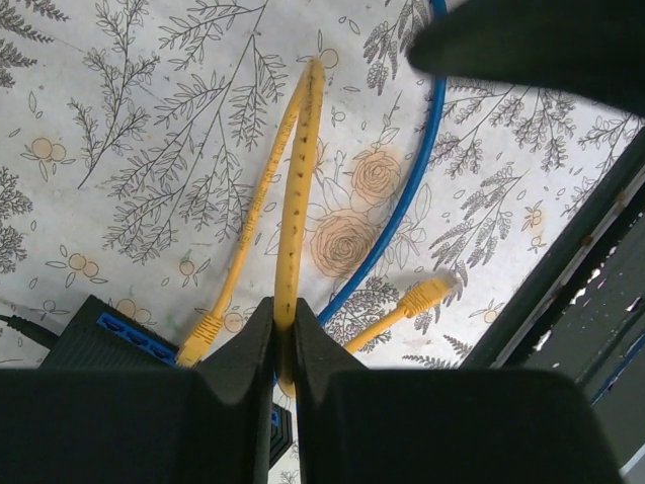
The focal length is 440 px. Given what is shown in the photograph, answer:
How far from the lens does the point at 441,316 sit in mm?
268

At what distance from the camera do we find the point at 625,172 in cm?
26.0

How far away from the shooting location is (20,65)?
0.641 feet

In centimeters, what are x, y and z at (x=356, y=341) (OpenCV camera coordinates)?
(2.0, 5.9, 26.0)

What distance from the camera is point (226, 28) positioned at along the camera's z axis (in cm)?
20.5

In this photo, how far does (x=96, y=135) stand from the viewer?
21.0 cm

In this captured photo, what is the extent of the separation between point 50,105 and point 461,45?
0.20 m

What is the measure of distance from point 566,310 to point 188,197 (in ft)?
0.78

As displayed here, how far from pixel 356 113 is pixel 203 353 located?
6.03 inches

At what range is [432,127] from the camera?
23.1cm

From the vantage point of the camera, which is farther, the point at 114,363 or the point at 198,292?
the point at 198,292

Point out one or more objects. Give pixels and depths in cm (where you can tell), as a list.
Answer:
- yellow cable (295, 181)
- black switch (90, 349): 21.1 cm

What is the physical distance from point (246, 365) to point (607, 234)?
0.26m

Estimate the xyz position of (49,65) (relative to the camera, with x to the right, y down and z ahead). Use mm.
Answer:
(-130, -84, 197)

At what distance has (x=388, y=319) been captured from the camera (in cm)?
25.8

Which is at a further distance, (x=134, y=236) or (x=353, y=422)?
(x=134, y=236)

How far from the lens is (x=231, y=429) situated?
49 mm

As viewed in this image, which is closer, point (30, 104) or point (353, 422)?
point (353, 422)
